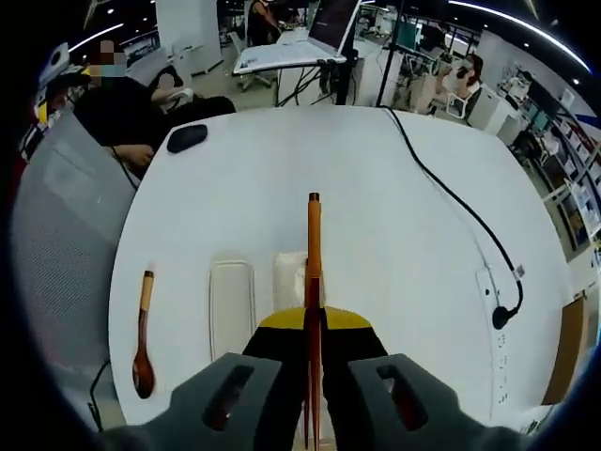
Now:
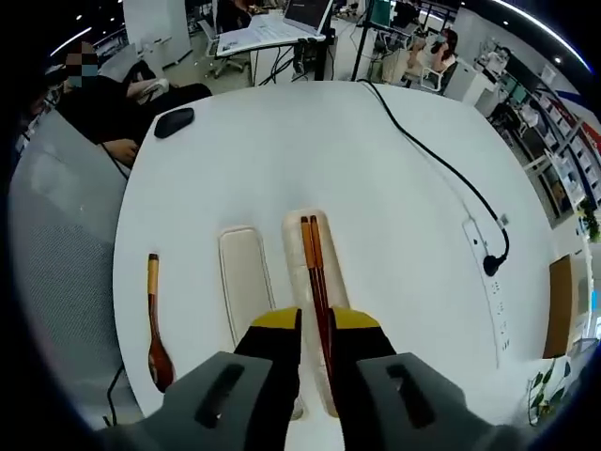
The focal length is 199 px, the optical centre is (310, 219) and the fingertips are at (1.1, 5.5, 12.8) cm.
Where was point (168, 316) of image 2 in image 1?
[156, 333]
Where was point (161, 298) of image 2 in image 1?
[151, 315]
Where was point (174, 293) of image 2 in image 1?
[164, 313]
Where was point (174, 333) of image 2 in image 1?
[159, 348]
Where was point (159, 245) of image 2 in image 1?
[155, 262]
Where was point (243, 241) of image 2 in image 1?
[234, 275]
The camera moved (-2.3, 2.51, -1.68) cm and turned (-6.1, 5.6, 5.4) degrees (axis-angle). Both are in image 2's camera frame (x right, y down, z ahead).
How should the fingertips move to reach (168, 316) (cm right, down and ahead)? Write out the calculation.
Match in image 1: (156, 333)
Lens distortion: too large to triangulate
Estimated depth ~ 17.5 cm
Right of the camera ~ -17.4 cm
Down from the camera ~ 11.9 cm
Offset = (right, down, depth) - fingertips = (-17.4, 11.9, 17.5) - (1.1, 5.5, 12.8) = (-18.5, 6.4, 4.7) cm
Between the fingers? no
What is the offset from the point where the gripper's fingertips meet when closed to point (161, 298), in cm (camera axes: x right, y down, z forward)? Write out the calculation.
Match in image 1: (151, 315)
Lens distortion: too large to triangulate
Estimated depth ~ 18.3 cm
Right of the camera ~ -18.9 cm
Down from the camera ~ 10.0 cm
Offset = (right, down, depth) - fingertips = (-18.9, 10.0, 18.3) - (1.1, 5.5, 12.8) = (-20.0, 4.5, 5.5) cm
Between the fingers? no
